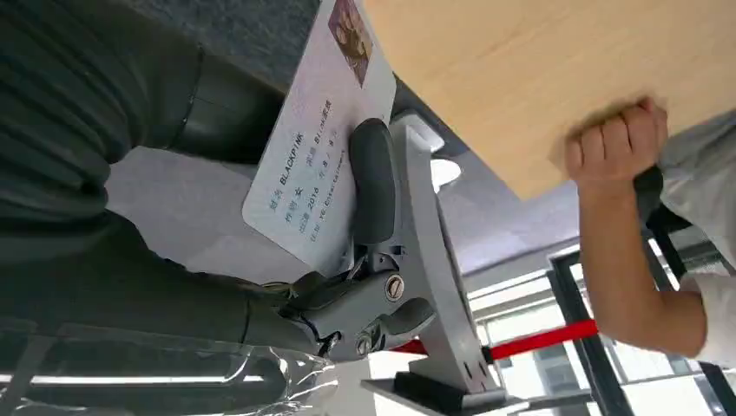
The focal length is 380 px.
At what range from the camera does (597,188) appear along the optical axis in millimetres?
450

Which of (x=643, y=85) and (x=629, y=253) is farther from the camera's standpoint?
(x=629, y=253)

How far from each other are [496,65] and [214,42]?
1002mm

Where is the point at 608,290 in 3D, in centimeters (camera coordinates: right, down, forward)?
(33.8, 11.3, 52.4)

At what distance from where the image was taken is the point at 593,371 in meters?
3.158

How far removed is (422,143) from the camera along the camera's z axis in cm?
162.1

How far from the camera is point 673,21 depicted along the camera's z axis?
31.3 centimetres

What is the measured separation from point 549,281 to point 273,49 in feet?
10.899

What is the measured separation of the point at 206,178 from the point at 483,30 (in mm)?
1547

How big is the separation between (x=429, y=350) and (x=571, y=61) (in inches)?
40.26

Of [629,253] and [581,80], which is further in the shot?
[629,253]

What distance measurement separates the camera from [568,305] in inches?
133.58

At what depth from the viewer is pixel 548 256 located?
3.476 meters

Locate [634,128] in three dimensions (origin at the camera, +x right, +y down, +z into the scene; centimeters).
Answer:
(27.9, -8.6, 38.9)

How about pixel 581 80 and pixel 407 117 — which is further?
pixel 407 117

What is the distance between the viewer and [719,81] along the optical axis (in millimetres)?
396

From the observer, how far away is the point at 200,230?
1979mm
